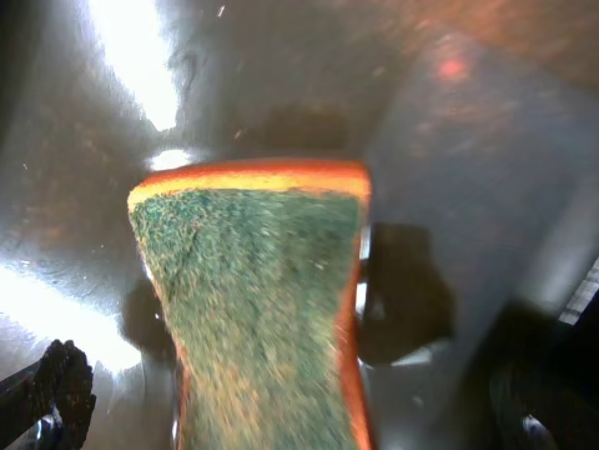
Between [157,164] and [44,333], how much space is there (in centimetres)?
6.1

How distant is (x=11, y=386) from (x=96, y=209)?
0.053m

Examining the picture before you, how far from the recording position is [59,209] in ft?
0.366

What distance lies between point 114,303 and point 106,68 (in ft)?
0.212

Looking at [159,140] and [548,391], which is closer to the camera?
[548,391]

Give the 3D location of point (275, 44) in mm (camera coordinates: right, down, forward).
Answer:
(-6, -46, 104)

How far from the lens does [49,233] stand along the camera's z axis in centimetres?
11.3

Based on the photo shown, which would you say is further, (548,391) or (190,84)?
(190,84)

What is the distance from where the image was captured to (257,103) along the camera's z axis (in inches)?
4.17

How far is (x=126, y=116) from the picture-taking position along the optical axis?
107 mm

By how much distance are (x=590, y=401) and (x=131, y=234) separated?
0.108 m

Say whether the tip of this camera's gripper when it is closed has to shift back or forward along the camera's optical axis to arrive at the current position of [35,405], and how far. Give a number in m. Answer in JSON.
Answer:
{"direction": "back", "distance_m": 0.020}

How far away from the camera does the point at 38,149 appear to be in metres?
0.109

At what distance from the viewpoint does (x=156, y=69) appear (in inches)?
4.13

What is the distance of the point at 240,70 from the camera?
0.105 metres

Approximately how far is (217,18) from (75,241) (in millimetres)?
72

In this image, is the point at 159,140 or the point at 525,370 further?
the point at 159,140

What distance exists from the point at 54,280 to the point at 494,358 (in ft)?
0.417

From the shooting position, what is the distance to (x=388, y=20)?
0.337ft

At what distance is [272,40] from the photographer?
0.340ft

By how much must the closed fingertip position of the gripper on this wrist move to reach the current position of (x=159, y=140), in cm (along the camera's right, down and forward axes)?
(-3.5, -5.7, 1.3)

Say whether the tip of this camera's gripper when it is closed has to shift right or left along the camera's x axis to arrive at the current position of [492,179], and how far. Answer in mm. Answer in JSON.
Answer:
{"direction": "right", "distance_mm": 54}

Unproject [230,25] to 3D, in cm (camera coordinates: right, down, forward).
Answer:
(-1.8, -5.1, 10.3)

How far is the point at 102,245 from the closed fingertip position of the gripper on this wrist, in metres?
0.062

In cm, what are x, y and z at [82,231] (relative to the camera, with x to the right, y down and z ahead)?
(-6.1, 0.2, 11.2)
